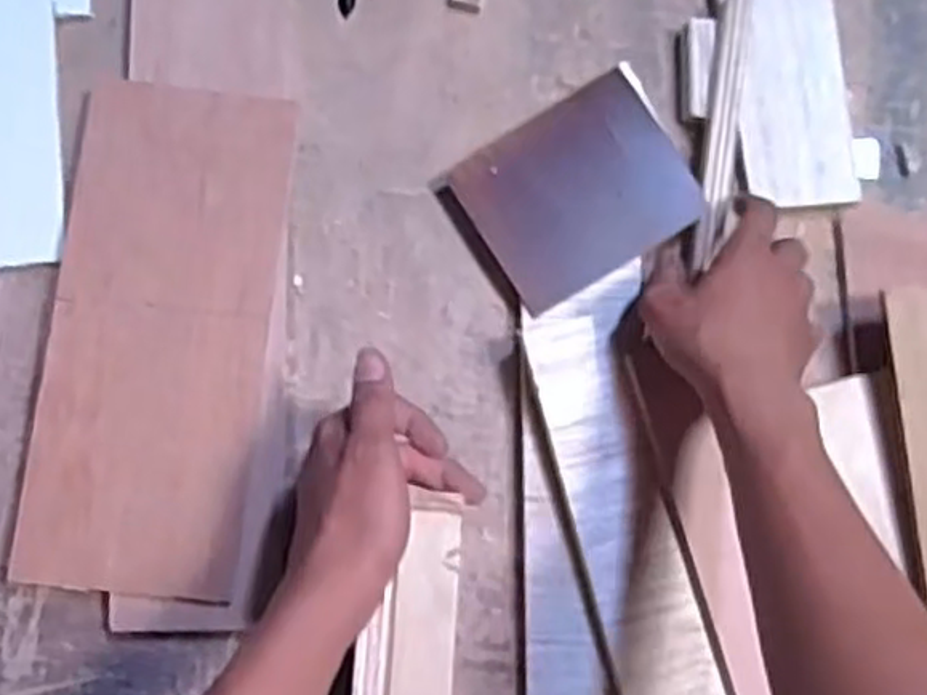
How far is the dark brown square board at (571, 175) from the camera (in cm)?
62.8
